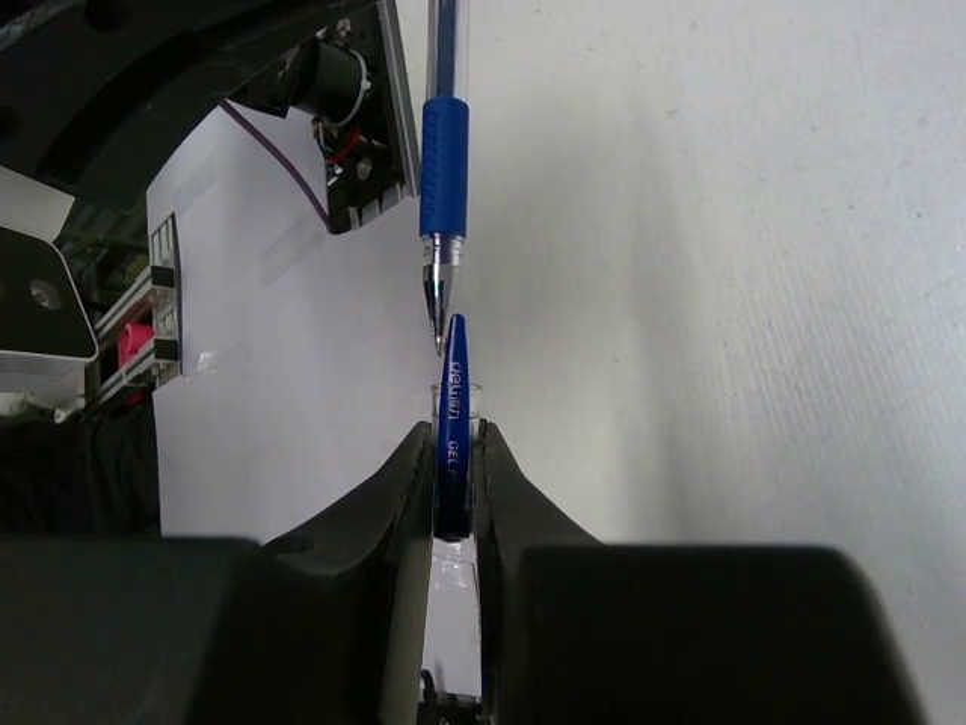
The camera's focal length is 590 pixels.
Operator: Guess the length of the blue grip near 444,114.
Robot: Approximately 2.9 centimetres.
